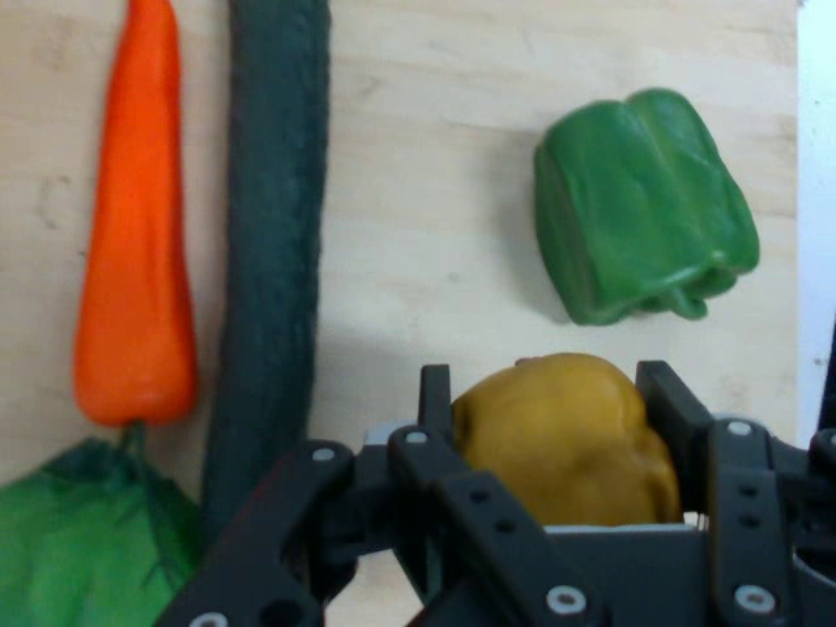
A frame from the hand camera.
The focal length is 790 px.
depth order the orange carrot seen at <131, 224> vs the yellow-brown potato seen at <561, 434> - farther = orange carrot
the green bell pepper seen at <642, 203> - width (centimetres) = 7.6
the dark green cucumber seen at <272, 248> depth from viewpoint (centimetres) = 27.7
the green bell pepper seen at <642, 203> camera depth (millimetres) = 277
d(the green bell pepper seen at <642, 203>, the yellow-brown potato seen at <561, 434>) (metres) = 0.137
